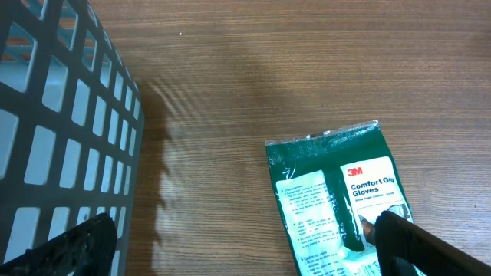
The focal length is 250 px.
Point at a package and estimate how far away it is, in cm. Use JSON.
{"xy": [336, 181], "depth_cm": 26.0}
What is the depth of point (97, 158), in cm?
17.5
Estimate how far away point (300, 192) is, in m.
0.258
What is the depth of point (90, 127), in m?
0.161
